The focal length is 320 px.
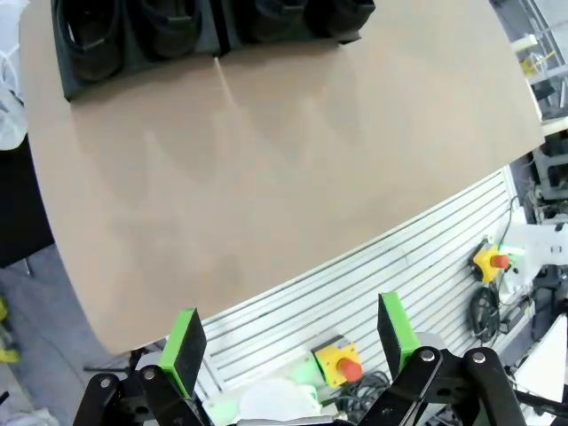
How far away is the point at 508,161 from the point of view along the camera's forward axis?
0.655 meters

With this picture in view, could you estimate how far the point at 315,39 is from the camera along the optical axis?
422 mm

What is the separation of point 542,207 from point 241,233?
282.9 centimetres

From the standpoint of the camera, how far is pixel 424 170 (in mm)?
556

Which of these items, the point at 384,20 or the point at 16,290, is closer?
the point at 384,20

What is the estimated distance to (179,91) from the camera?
0.419 meters

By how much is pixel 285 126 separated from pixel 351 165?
12.3 cm

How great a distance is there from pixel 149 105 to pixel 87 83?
0.325 feet

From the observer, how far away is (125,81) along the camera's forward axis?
0.392 meters

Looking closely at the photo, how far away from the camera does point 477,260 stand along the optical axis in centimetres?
73.3

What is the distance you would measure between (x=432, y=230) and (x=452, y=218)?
79 mm

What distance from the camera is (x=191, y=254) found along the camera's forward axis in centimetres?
42.2

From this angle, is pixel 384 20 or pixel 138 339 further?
pixel 384 20

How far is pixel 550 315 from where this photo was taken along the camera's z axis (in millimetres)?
2138

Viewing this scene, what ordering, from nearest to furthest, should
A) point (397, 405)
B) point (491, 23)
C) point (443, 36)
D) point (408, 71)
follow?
point (397, 405)
point (408, 71)
point (443, 36)
point (491, 23)

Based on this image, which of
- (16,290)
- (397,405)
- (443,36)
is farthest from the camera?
(16,290)

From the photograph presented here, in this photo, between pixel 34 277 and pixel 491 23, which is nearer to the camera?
pixel 491 23

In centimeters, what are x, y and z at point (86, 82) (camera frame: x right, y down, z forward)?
(-24.9, -17.0, 32.2)

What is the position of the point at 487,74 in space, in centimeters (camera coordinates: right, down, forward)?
(51.3, -36.4, 64.7)

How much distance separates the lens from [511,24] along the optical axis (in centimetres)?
219.0

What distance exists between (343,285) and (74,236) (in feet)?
1.650

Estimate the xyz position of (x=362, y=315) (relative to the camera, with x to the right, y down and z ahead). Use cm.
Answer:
(16.6, 21.0, 66.3)

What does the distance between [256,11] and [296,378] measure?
2.078 ft
